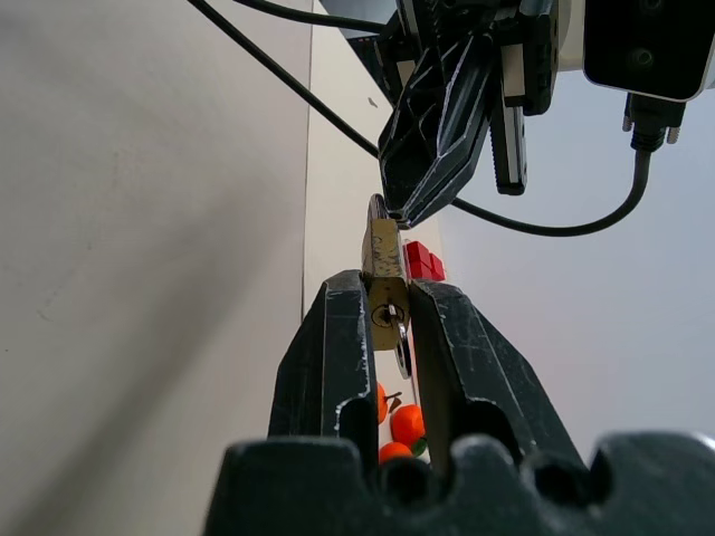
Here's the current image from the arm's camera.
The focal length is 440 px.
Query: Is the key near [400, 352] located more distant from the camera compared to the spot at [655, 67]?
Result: no
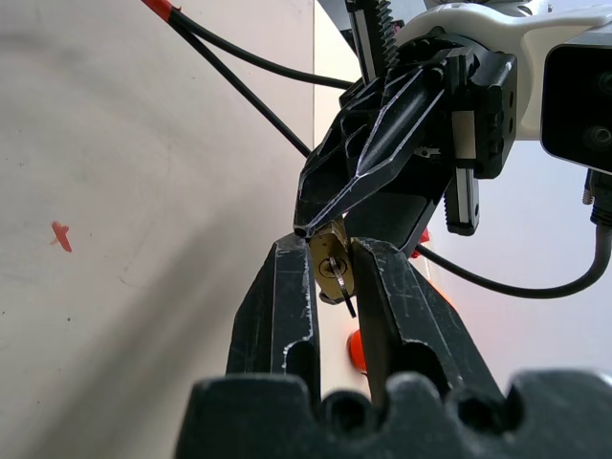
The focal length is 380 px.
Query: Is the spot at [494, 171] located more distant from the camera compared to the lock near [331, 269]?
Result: yes
